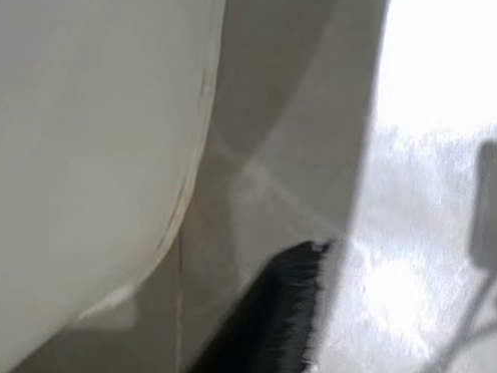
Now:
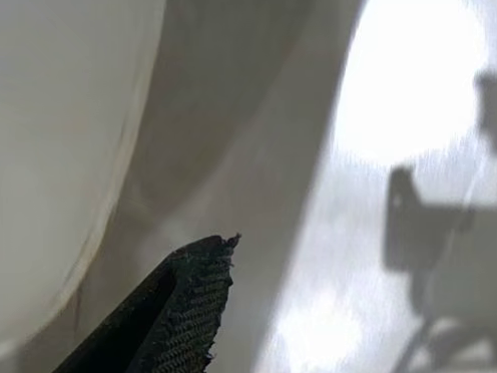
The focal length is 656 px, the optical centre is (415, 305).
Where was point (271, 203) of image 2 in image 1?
[335, 132]
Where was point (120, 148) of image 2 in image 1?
[202, 100]
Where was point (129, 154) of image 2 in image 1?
[210, 105]
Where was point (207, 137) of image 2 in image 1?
[274, 80]
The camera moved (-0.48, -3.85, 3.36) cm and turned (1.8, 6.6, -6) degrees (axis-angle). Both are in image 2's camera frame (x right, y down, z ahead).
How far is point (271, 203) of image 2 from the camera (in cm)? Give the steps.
Same point in image 1: (335, 132)
Lens distortion: small
Without the rotation = (335, 132) rotated by (-1.8, -6.6, 6) degrees = (276, 139)
Parallax in y = 139 - 203 = -64 px
Pixels from centre = 139 - 305 = -166 px
Depth = (focal length * move down - pixels from centre * move ahead) / parallax = (656 * (-3.85) - (-166) * 3.36) / (-64) = (-2525.6 - (-557.76)) / (-64) = -1967.84 / (-64) = 30.7 cm
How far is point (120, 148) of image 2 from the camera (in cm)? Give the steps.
Same point in image 1: (202, 100)
Lens distortion: small
Without the rotation = (202, 100) rotated by (-1.8, -6.6, 6) degrees = (140, 88)
Parallax in y = 88 - 148 = -60 px
Pixels from centre = 88 - 305 = -217 px
Depth = (focal length * move down - pixels from centre * move ahead) / parallax = (656 * (-3.85) - (-217) * 3.36) / (-60) = (-2525.6 - (-729.12)) / (-60) = -1796.48 / (-60) = 29.9 cm
